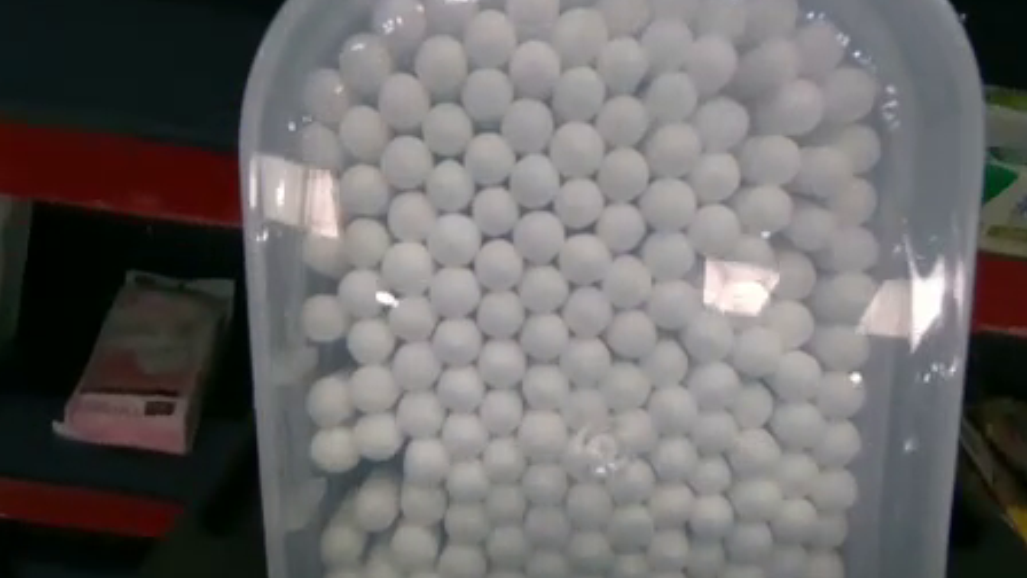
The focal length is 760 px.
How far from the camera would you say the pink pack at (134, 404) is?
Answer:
About 71.3 cm.
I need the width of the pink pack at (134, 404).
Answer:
About 12.0 cm.
